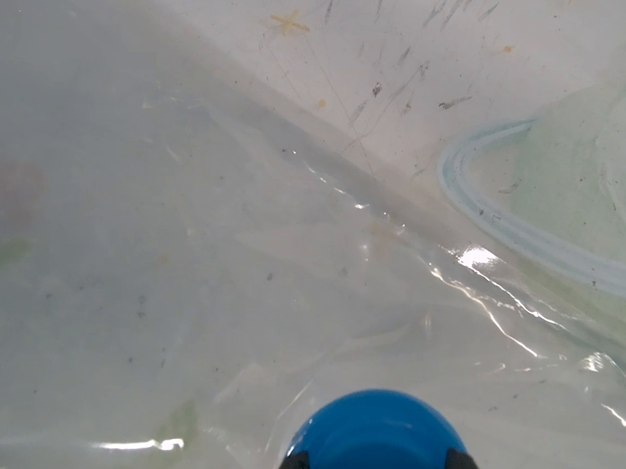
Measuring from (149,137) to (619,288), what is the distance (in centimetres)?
26.8

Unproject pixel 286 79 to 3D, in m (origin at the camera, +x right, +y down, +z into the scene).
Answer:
(-0.013, -0.083, 0.224)

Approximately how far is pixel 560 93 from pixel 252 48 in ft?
0.631

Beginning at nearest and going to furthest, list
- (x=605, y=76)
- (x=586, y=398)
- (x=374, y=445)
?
(x=374, y=445) < (x=586, y=398) < (x=605, y=76)

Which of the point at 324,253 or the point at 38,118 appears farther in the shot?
the point at 38,118

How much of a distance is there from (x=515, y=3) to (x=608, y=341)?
0.688 ft

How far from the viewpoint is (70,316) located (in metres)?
0.194

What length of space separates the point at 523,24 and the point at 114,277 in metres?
0.279

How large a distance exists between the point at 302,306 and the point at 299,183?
6.2 cm

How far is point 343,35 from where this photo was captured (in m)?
0.231

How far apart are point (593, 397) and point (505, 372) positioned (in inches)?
1.91

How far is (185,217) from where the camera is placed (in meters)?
0.204

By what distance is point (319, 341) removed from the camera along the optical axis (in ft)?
0.603

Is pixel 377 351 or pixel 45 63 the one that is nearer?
pixel 377 351

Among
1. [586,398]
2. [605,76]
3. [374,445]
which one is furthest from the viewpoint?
[605,76]

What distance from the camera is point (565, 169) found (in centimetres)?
20.2

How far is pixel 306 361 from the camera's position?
0.596ft

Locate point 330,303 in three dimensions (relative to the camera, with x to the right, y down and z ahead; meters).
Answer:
(0.010, 0.033, 0.188)

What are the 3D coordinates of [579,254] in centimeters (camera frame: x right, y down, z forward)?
(15.0, 1.1, 18.7)

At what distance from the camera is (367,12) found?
0.772 feet

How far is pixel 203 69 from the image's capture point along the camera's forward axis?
227 mm

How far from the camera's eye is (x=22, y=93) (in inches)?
8.92

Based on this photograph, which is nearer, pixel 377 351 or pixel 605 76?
pixel 377 351
